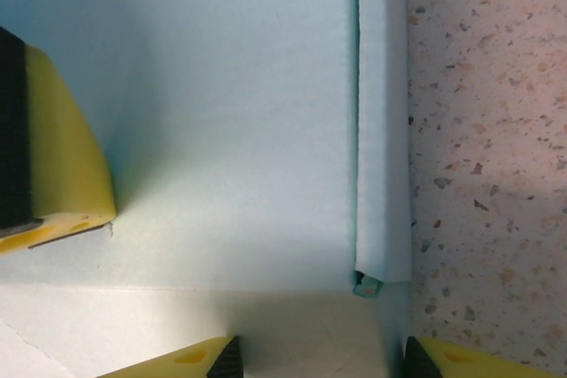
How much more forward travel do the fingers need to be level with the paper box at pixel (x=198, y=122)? 0.028 meters.
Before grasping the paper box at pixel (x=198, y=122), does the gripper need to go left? Yes.
